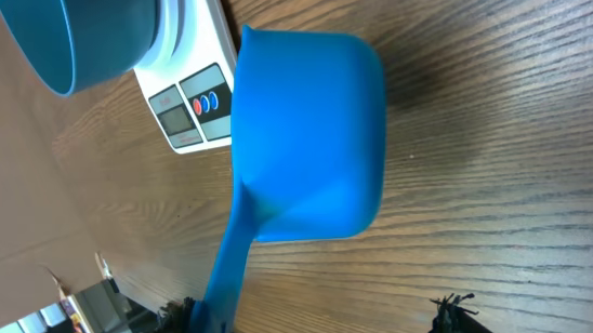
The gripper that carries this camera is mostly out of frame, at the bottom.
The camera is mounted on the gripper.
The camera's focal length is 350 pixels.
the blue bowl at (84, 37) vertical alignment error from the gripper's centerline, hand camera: 3in up.
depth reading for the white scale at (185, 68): 11in.
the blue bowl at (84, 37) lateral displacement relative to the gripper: 6in left.
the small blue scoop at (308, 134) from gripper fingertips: 2in.
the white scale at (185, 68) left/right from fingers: 5in left.
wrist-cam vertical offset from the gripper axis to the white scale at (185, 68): 2in up.
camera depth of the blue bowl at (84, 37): 8in.
